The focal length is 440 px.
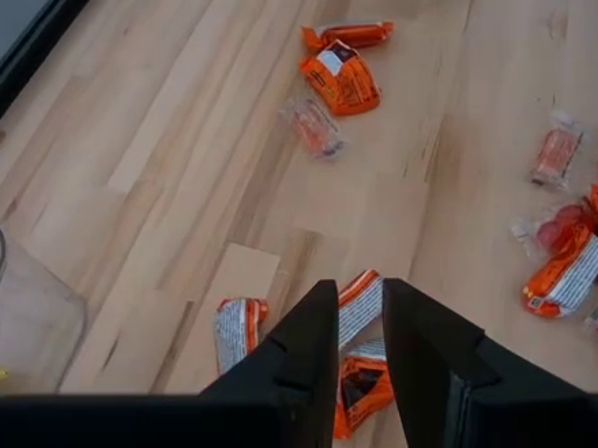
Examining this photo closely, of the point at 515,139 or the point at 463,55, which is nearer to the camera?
the point at 515,139

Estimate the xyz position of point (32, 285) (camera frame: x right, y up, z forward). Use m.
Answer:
(-0.199, -0.046, 0.334)

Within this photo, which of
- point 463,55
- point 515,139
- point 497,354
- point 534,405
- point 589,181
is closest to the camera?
point 534,405

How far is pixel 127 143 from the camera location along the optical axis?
38.5 centimetres

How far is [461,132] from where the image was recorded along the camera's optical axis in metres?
0.36

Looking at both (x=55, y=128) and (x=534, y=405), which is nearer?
(x=534, y=405)

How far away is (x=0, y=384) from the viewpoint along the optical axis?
29.8cm

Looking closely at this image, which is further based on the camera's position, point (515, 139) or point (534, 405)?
point (515, 139)

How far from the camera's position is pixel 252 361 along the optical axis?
6.6 centimetres

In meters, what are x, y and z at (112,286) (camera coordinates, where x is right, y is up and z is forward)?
(-0.137, -0.046, 0.329)

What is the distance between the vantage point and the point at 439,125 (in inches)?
14.41

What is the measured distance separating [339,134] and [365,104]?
3.5cm

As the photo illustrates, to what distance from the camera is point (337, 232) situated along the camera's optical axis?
1.092ft

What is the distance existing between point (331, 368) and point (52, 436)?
0.168 ft

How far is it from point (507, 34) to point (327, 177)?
0.23 meters

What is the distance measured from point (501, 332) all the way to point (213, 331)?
19.7cm

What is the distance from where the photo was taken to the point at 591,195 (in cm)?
31.3

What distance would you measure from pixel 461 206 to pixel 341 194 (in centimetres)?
9.2

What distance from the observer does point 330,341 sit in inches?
2.98

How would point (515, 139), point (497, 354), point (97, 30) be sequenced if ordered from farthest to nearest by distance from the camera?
point (97, 30) → point (515, 139) → point (497, 354)

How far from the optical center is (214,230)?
13.46 inches

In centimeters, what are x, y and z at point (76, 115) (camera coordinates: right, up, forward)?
(-20.1, 9.9, 40.3)

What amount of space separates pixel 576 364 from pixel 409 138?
204 millimetres
